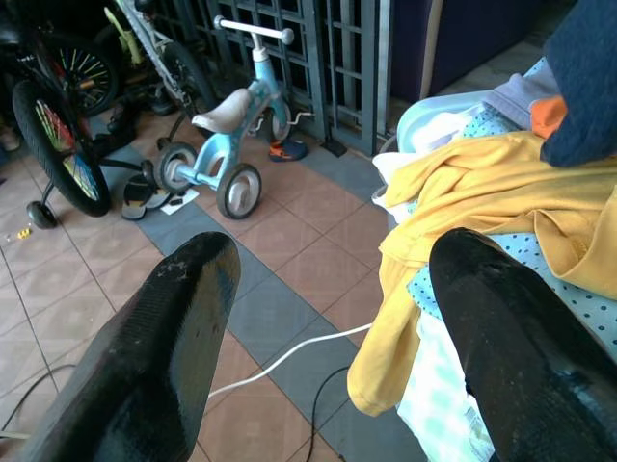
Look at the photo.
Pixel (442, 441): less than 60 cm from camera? Yes.
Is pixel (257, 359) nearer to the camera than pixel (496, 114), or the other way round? Pixel (496, 114).
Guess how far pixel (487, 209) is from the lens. 23.2 cm.
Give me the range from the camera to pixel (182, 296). 6.8 cm.
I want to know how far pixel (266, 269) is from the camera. 110.7 cm.
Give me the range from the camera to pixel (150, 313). 6.4 cm.
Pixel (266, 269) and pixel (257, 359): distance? 26.1 cm.
